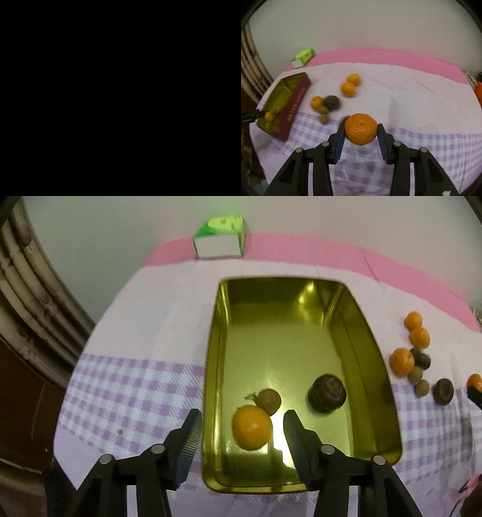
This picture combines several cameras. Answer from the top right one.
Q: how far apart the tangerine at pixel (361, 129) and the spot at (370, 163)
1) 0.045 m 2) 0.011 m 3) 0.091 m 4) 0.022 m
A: 3) 0.091 m
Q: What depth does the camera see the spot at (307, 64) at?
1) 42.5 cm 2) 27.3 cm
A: 1) 42.5 cm
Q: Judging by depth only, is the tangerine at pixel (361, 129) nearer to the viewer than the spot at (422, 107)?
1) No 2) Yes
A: 2) Yes
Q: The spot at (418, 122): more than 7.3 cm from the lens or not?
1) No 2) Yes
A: 2) Yes
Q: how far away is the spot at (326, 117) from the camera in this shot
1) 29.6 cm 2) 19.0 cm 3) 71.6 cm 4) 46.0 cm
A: 2) 19.0 cm
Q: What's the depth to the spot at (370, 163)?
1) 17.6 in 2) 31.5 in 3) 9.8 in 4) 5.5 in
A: 4) 5.5 in
